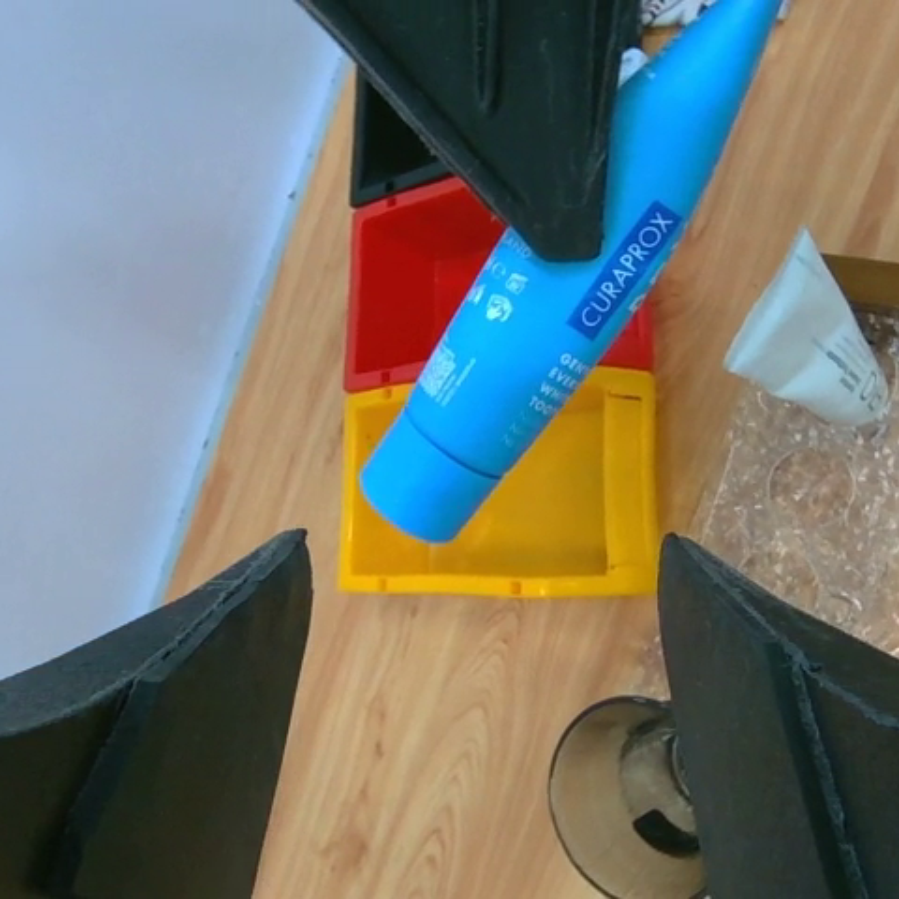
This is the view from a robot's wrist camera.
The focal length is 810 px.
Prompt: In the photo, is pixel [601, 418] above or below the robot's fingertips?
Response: above

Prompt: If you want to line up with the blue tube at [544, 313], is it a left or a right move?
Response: right

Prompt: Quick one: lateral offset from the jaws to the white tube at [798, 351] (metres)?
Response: 0.108 to the right

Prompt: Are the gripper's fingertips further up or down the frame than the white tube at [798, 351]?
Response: down

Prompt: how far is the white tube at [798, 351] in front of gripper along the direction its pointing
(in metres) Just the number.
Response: 0.126

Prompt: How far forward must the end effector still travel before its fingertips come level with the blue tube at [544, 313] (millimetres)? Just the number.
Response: 50

